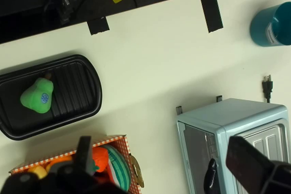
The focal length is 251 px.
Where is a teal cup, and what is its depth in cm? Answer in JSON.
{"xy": [278, 24], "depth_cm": 67.7}
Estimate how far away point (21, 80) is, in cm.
58.6
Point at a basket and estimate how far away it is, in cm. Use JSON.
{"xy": [123, 146], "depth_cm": 57.2}
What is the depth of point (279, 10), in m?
0.64
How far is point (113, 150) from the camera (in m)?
0.55
